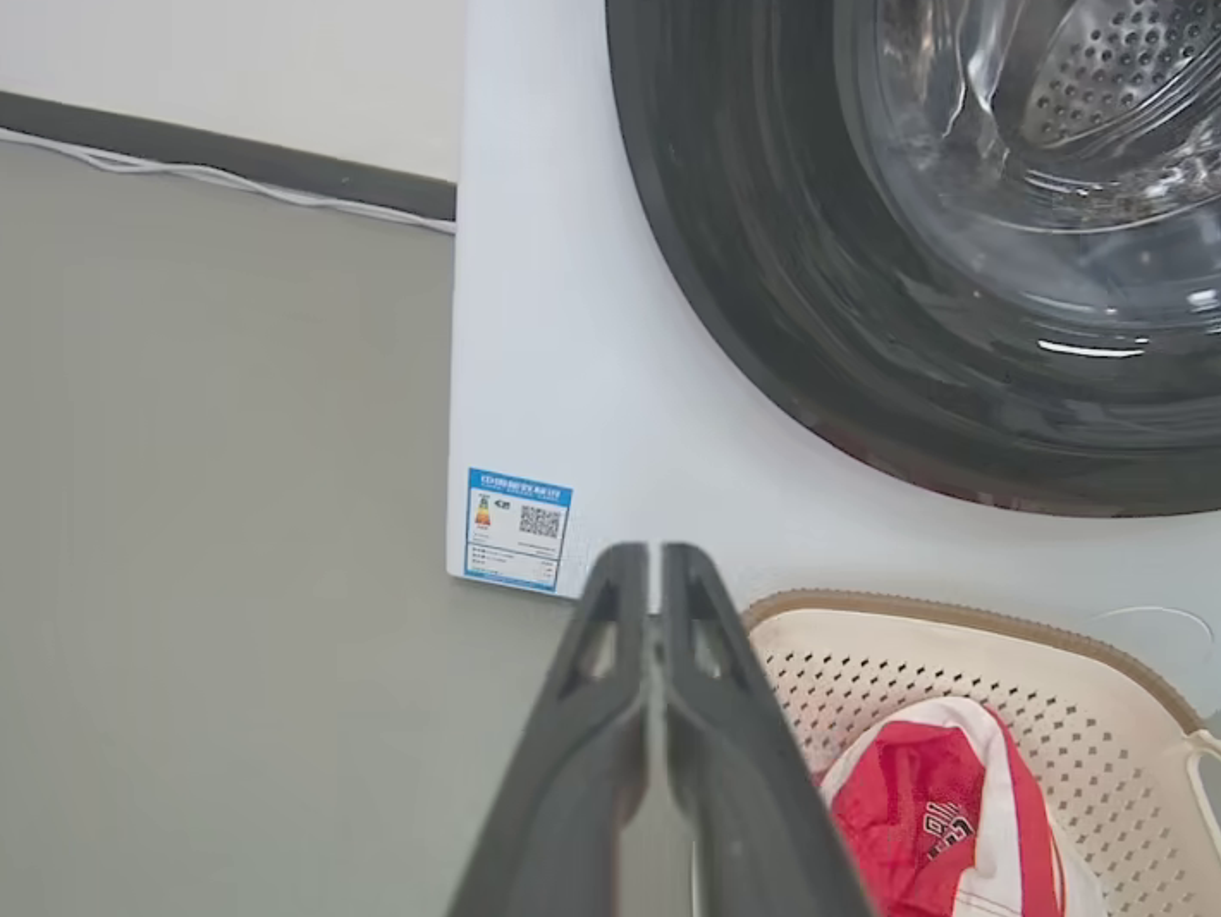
Input: Does the label at (518, 506) measure less than 30 mm from side to side?
A: Yes
B: No
Output: B
Input: Which object lies further away from the lens, the white washing machine at (1084, 200) or the label at (518, 506)?
A: the white washing machine
B: the label
Output: B
Input: how far is the basket at (862, 652) from the label at (518, 506) in real life
A: 253 mm
B: 466 mm
Output: A
